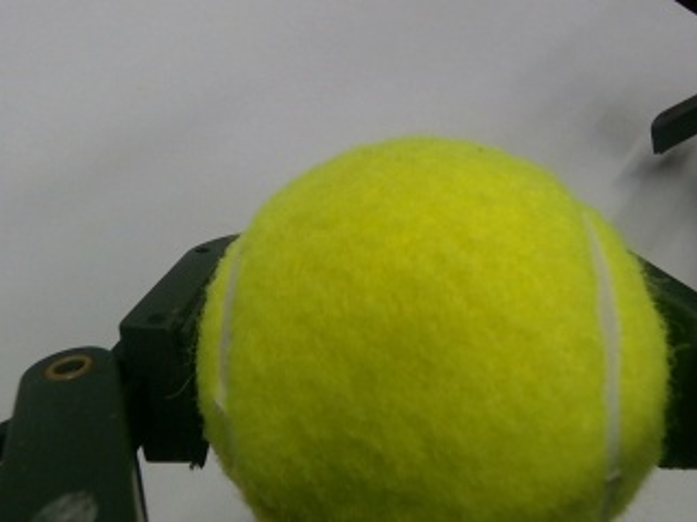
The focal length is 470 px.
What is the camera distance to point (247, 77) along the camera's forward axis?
0.888 feet

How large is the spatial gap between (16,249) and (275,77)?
0.524 feet

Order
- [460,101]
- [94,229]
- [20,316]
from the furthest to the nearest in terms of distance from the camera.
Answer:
[460,101] > [94,229] > [20,316]

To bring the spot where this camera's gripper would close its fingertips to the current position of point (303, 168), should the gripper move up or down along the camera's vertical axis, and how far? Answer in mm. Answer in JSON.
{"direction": "up", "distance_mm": 51}

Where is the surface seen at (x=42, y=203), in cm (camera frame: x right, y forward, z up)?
(-13.9, 21.6, 2.6)

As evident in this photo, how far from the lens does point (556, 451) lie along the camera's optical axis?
52 mm

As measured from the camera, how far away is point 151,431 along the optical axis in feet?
0.250

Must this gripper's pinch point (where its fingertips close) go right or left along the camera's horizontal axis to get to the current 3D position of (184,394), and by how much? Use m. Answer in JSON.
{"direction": "left", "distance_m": 0.037}

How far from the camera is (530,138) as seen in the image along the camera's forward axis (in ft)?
0.968

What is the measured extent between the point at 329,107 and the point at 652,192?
0.210 metres

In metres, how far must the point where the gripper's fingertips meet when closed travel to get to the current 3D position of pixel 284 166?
0.154

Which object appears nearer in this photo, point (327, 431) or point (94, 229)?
point (327, 431)

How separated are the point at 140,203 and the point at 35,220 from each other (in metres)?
0.044

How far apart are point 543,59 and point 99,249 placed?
1.012 ft

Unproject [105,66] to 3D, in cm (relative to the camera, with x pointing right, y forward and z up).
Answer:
(-13.1, 25.5, 10.5)

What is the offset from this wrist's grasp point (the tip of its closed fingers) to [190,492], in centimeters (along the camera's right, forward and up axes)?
(-7.0, 6.5, -8.4)

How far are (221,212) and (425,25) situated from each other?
0.201m

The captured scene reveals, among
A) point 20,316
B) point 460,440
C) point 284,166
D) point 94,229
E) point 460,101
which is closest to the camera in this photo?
point 460,440

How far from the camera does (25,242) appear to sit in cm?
20.6

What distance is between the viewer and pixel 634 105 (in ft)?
1.080

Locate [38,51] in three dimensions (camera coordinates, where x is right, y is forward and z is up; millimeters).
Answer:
(-164, 251, 111)

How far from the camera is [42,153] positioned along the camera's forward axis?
226 millimetres

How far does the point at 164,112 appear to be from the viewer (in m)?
0.250

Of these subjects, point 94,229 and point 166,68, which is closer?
point 94,229

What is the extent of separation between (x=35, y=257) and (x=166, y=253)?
53mm

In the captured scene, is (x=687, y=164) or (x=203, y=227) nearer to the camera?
(x=203, y=227)

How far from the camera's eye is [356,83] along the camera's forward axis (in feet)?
0.936
